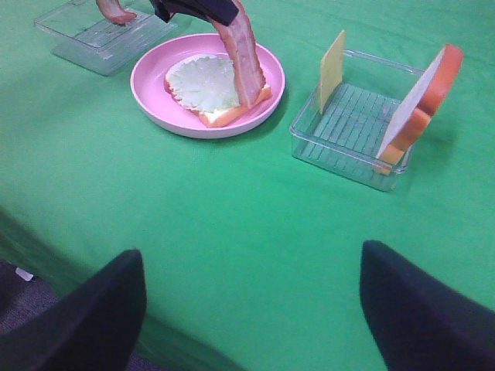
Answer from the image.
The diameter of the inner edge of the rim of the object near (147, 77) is 20 cm.
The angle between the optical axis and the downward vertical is 38 degrees.
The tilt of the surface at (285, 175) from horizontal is 0 degrees.
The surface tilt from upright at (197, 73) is 81 degrees.
